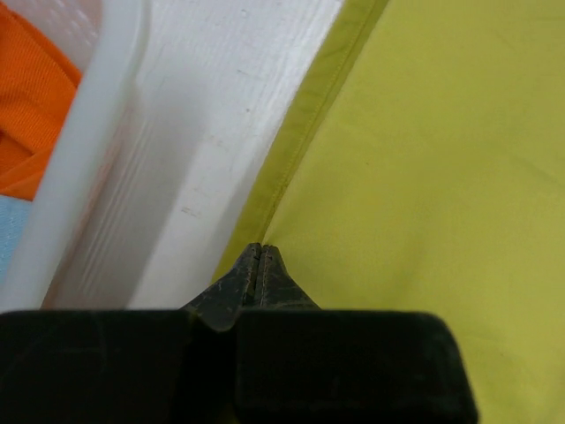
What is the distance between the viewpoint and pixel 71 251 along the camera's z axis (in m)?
0.208

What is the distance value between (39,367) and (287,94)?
0.620 feet

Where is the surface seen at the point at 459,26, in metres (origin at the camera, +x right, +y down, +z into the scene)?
(0.096, -0.099, 0.178)

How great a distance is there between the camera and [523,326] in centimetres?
18.9

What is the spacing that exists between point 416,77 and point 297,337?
7.32 inches

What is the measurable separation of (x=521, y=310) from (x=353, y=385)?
0.208 m

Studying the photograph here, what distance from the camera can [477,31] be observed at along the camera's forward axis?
179 millimetres

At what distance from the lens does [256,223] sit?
196mm

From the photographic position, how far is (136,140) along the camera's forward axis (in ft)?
0.661

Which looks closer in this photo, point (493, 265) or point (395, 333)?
point (395, 333)

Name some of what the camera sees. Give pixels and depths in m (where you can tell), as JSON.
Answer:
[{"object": "trousers", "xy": [424, 177], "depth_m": 0.186}, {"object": "white basket", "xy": [97, 132]}]

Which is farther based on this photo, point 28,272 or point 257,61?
point 257,61

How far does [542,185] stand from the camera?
0.185 meters

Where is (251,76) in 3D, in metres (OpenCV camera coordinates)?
(-0.014, -0.079, 0.197)

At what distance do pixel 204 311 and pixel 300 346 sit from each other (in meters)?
0.051

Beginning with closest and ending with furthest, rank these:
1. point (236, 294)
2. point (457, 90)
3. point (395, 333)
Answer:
1. point (395, 333)
2. point (236, 294)
3. point (457, 90)

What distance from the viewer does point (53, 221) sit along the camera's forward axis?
0.474ft

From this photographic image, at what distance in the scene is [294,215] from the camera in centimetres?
18.3
